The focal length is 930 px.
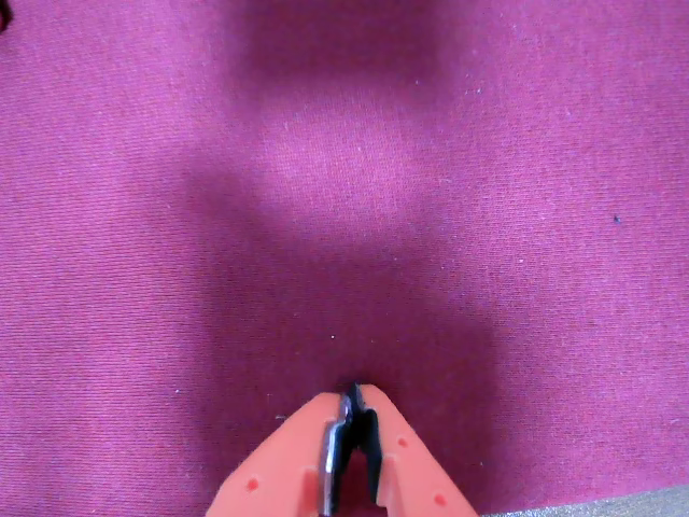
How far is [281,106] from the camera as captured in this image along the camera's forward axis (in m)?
0.114

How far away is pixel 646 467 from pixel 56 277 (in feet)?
0.252

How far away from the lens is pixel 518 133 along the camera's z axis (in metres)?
0.112

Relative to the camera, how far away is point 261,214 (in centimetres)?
11.4

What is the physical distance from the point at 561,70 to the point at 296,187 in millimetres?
35

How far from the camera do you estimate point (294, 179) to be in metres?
0.114

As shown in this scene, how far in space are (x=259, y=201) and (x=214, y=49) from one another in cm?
2.0

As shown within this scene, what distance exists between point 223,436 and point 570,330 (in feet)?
0.148

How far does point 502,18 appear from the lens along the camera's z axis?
0.367ft

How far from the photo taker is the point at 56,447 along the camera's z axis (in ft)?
0.390

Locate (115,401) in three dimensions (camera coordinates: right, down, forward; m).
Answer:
(-0.029, 0.020, 0.118)

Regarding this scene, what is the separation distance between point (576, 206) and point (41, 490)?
76 mm

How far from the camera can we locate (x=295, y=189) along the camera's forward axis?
4.49 inches

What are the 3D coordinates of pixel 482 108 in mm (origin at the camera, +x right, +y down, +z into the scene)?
(17, -17, 112)

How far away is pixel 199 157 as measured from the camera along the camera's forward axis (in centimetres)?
11.4

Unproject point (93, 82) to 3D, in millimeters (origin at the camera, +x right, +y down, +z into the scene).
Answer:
(-31, -20, 115)

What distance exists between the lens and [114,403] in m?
0.118

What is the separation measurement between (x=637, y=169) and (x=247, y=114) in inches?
1.88
